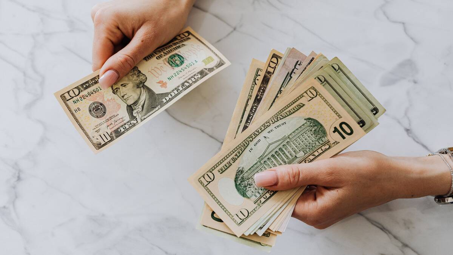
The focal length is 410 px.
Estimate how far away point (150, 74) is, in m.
0.42
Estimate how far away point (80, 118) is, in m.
0.41
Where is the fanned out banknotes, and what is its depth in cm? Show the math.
Pixel: (280, 136)
Opposite edges: (212, 232), (339, 60)
Size in pixels = sqrt((339 - 212)^2 + (232 - 60)^2) = 214 px
Physical size ≈ 20.5 cm
Distance = focal length * physical size / size in pixels = 410 * 20.5 / 214 = 39.3 cm
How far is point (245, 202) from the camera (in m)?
0.39
